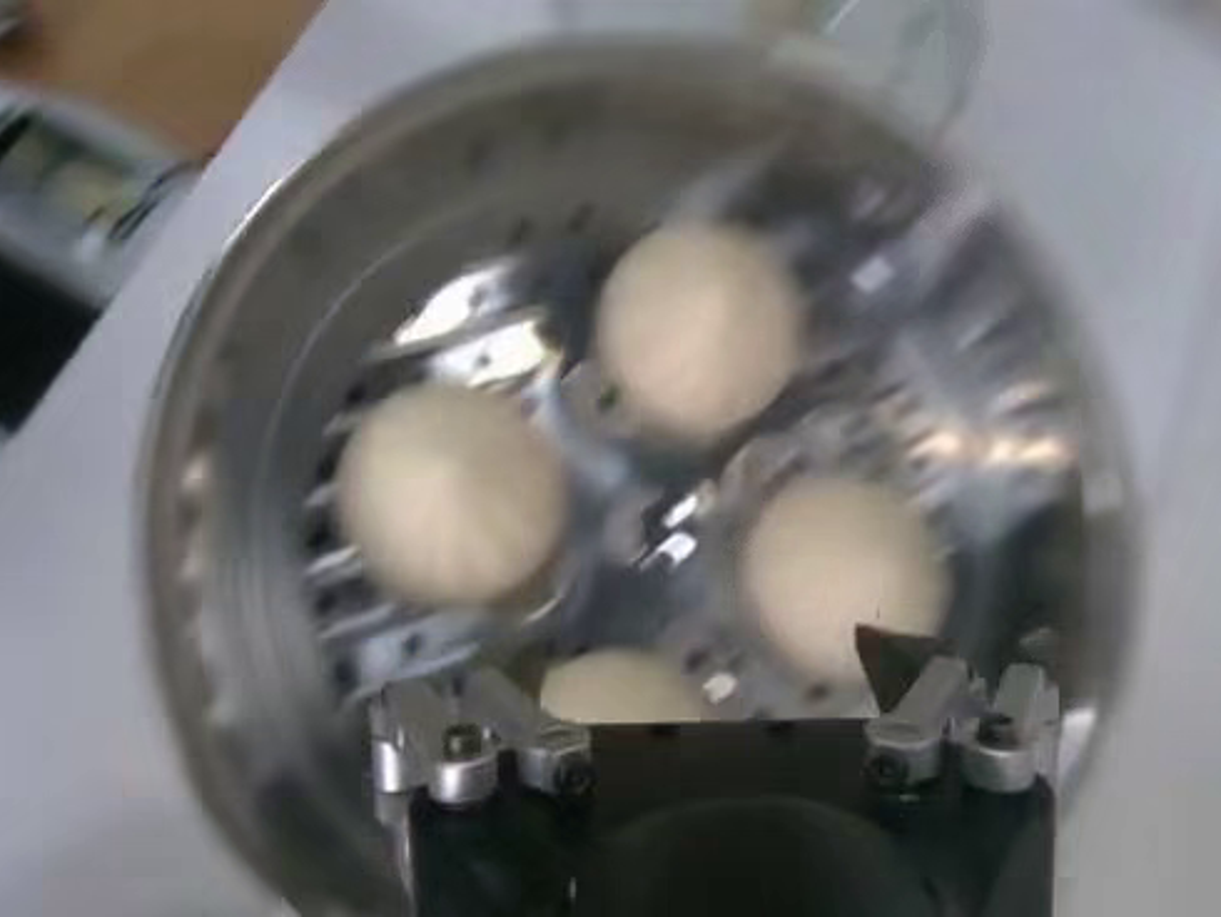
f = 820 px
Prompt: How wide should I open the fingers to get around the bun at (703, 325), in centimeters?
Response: Approx. 7.2 centimeters.

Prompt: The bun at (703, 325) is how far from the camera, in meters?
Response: Approx. 0.269 meters.

